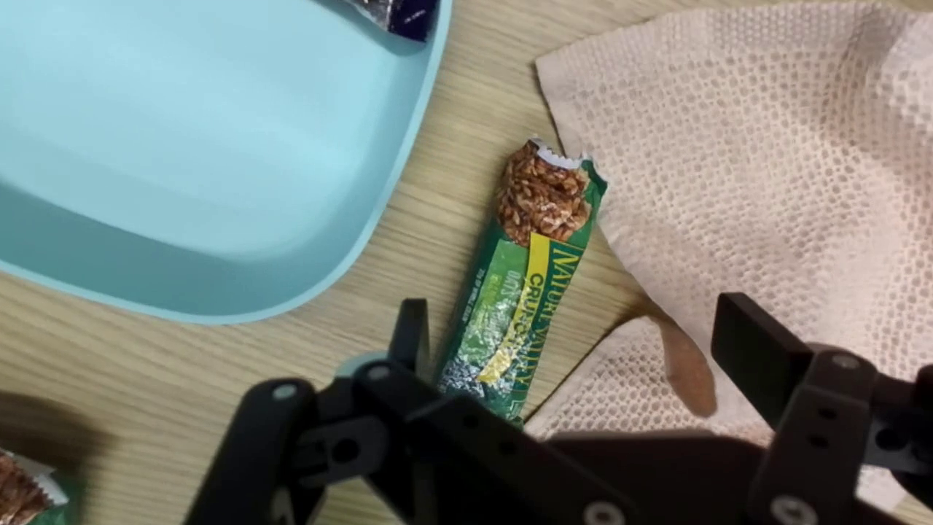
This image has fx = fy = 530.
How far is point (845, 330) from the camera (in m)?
0.245
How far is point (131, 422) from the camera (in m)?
0.235
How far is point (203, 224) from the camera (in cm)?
21.5
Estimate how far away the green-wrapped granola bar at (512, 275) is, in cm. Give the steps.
Actual span ≈ 3.7 cm
Opposite edges: (474, 262), (563, 294)
Apparent span = √((563 − 474)² + (294 − 262)²) = 95 px
Distance = focal length × actual span ÷ apparent span = 530 × 3.7 ÷ 95 = 20.6 cm
